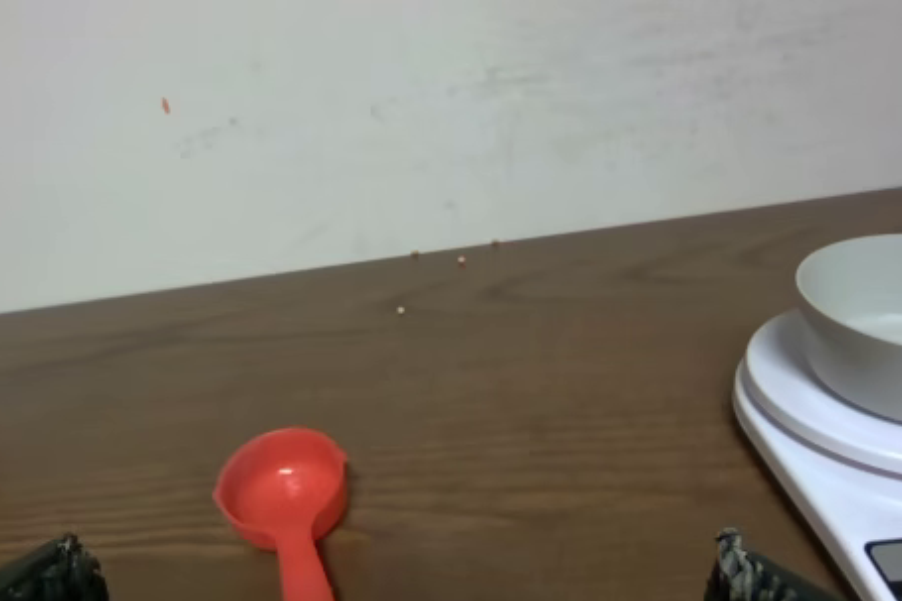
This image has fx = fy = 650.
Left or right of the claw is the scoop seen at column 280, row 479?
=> left
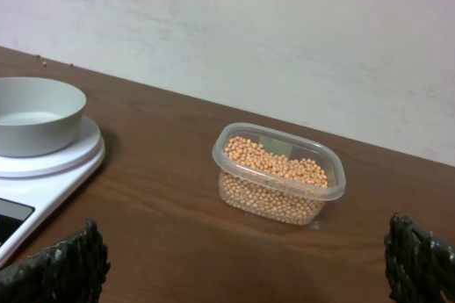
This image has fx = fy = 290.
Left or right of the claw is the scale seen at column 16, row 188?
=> left
